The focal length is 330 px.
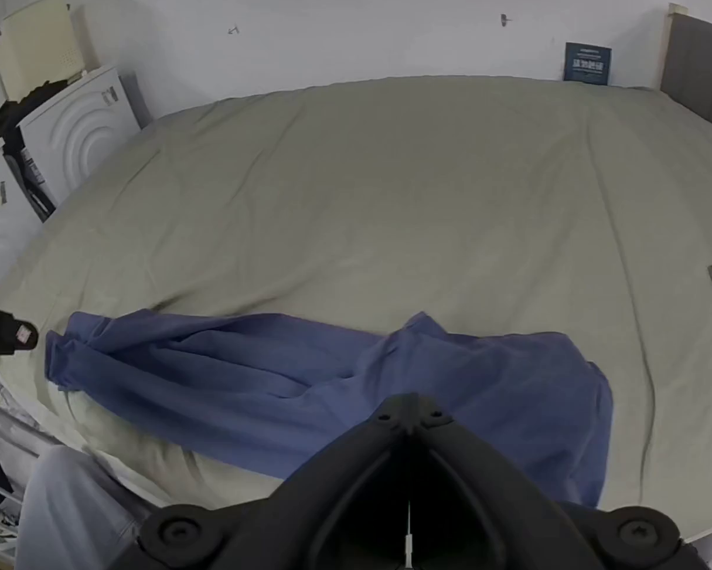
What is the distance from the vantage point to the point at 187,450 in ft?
0.906

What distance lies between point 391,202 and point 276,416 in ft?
1.058

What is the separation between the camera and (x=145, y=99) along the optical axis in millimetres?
1260

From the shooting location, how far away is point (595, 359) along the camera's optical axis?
25.7 centimetres

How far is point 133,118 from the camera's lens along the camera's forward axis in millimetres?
1203

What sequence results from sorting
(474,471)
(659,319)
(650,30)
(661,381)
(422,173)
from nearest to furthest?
1. (474,471)
2. (661,381)
3. (659,319)
4. (422,173)
5. (650,30)

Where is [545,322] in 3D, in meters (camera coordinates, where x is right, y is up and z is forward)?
(0.187, -0.041, 0.296)

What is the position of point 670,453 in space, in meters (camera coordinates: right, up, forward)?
(0.264, -0.160, 0.178)

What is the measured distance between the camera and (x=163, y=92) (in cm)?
122.0

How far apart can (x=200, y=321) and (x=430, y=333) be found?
0.794ft

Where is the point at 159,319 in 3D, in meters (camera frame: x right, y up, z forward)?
(-0.227, -0.042, 0.346)

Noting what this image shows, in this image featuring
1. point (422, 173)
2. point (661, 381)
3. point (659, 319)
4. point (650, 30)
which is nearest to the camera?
point (661, 381)

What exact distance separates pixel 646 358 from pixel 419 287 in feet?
0.842

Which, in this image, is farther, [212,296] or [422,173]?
[422,173]

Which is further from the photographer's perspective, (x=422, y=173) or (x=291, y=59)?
(x=291, y=59)

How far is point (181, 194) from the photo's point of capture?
24.19 inches

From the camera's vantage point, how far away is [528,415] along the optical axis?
0.204 m

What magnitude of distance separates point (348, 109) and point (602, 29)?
90.9 centimetres

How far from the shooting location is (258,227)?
19.09 inches

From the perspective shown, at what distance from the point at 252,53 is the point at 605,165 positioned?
122.8 cm

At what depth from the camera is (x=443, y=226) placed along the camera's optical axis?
0.411 m

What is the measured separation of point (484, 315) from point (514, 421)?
5.26 inches

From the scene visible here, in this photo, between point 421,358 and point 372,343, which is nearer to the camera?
point 421,358
